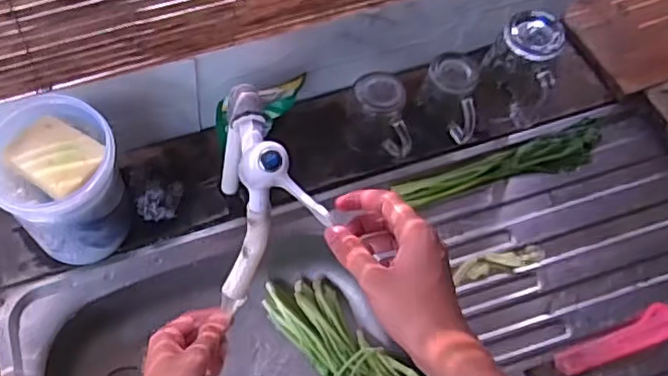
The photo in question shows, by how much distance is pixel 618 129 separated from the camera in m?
0.867

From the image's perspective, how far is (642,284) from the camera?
0.769m

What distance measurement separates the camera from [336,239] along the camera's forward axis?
477 millimetres

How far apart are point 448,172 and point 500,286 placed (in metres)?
0.157

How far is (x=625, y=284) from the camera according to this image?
0.770 meters

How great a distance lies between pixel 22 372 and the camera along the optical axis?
62.6 cm

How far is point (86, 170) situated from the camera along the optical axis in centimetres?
56.7

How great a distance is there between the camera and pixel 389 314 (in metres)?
0.438

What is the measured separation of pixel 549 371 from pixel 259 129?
411 mm

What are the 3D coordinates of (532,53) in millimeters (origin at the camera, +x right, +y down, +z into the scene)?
(210, -148, 735)

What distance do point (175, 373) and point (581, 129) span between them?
0.600 m

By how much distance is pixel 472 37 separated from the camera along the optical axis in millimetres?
842

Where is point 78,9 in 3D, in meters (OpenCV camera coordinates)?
(-0.300, -0.209, 0.669)

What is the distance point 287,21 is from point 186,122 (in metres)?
0.214

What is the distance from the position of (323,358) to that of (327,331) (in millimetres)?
35

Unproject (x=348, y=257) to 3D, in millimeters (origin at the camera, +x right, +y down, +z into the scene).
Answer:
(7, 53, 467)

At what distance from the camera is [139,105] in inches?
28.31
